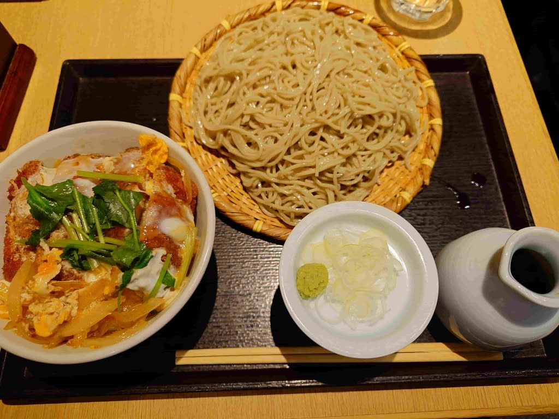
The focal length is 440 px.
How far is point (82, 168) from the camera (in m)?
0.277
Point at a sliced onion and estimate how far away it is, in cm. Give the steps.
Location: (354, 275)
Edge pixels: (352, 231), (355, 327)
Span in the image = sqrt((355 - 352)^2 + (327 - 231)^2) = 96 px
True span: about 6.2 cm
Depth = focal length * true span / span in the image = 440 * 6.2 / 96 = 28.4 cm
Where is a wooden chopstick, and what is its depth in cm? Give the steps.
Location: (331, 357)
Edge pixels: (175, 357), (501, 353)
Span in the image = sqrt((501 - 175)^2 + (357 - 353)^2) = 326 px
True span: about 21.8 cm
Depth = focal length * true span / span in the image = 440 * 21.8 / 326 = 29.4 cm
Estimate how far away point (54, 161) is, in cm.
29.5
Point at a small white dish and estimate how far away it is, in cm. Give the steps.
Location: (399, 300)
Edge pixels: (307, 215), (415, 339)
Span in the image = sqrt((415 - 307)^2 + (339 - 215)^2) = 164 px
True span: about 10.4 cm
Depth = focal length * true span / span in the image = 440 * 10.4 / 164 = 27.9 cm
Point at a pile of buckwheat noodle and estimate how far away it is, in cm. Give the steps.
Location: (305, 109)
Edge pixels: (193, 94), (421, 128)
Span in the image = sqrt((421 - 193)^2 + (128 - 94)^2) = 231 px
True span: about 18.3 cm
Depth = focal length * true span / span in the image = 440 * 18.3 / 231 = 34.9 cm
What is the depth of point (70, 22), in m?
0.426
